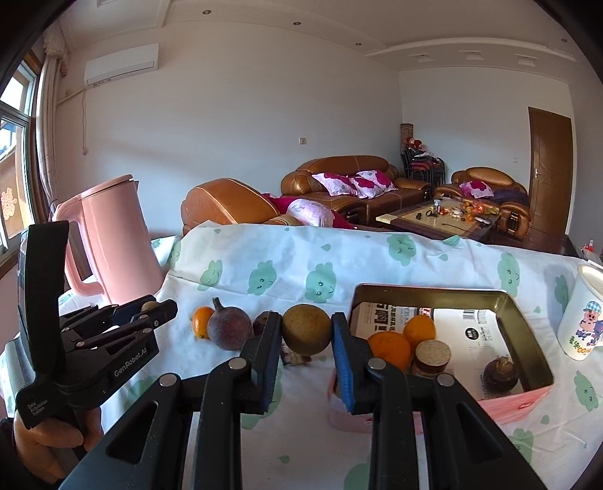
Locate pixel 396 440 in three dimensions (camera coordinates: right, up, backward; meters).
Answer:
(0.023, -0.046, -0.042)

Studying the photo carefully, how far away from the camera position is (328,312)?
28.4 centimetres

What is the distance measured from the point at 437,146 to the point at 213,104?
3.810 meters

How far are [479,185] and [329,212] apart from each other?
2.782m

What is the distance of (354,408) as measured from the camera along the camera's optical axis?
0.206 ft

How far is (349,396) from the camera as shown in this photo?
0.220 ft

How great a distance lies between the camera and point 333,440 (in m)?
0.139

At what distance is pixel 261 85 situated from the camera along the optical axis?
6.989ft

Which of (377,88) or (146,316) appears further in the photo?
(377,88)

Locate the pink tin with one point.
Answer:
[528,332]

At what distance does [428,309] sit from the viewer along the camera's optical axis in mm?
249

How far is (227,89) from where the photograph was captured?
1933 millimetres

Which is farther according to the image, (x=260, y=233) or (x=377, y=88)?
(x=377, y=88)

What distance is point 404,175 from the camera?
12.613ft

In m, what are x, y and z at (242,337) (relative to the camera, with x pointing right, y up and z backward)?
(-0.065, -0.081, -0.226)

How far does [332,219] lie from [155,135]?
6.320 ft

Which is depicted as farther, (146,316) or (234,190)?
(234,190)

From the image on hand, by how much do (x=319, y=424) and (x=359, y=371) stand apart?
124 millimetres
